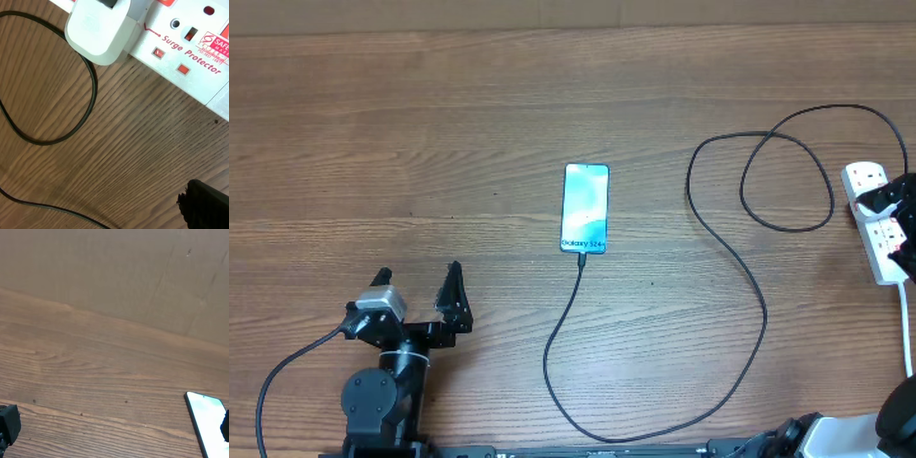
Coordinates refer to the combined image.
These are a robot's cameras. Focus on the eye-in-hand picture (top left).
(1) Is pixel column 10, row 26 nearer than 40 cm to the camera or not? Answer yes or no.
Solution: Yes.
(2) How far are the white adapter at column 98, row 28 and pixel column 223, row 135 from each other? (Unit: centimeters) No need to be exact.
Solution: Around 14 cm.
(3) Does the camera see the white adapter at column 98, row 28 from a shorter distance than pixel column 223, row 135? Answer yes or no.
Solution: Yes.
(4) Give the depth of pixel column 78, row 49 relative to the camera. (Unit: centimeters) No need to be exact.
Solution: Around 15 cm.
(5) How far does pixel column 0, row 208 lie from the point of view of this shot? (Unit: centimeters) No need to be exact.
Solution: Around 35 cm.
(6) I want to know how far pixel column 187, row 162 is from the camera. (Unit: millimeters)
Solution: Around 207 mm.
